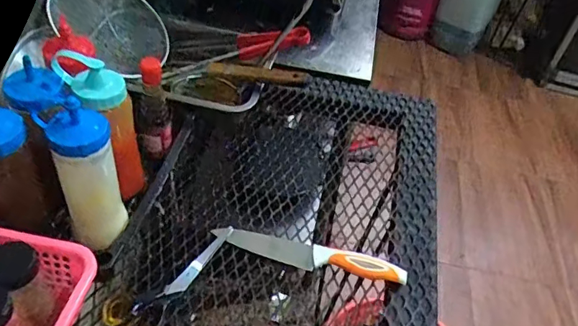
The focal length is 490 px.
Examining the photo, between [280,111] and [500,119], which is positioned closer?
[280,111]

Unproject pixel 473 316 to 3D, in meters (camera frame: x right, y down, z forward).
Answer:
(0.568, 0.472, 1.504)

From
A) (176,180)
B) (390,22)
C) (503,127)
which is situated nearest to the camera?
(176,180)

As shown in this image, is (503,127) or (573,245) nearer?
(573,245)

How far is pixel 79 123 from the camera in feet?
1.620

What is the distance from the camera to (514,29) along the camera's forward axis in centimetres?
250.2

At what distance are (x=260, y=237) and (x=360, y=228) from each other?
13.9 centimetres

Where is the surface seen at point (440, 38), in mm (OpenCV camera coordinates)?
(755, -616, 2426)

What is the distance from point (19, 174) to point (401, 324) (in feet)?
1.540

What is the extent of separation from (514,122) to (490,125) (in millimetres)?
153

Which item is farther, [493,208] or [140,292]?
[493,208]

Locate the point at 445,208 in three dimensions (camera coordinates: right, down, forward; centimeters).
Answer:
(55.7, 16.0, 173.8)

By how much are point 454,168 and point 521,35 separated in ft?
3.739

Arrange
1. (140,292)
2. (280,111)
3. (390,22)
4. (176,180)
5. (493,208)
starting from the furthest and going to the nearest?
1. (390,22)
2. (493,208)
3. (280,111)
4. (176,180)
5. (140,292)

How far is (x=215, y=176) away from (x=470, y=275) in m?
1.196

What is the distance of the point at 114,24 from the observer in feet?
2.672

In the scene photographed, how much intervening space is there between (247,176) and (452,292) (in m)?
1.071

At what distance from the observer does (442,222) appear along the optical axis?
1.696 meters

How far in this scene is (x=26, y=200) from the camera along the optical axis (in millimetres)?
565

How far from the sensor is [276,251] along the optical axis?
2.051ft

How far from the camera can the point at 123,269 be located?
0.580 meters

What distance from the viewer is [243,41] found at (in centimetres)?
84.6

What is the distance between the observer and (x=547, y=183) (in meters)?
1.956
